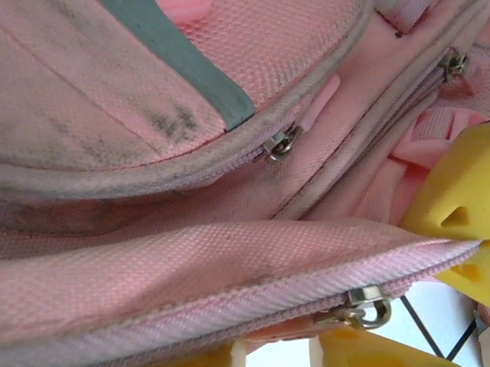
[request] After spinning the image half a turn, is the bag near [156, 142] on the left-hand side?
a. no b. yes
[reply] a. no
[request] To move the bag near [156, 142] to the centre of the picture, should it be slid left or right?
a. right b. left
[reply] a. right
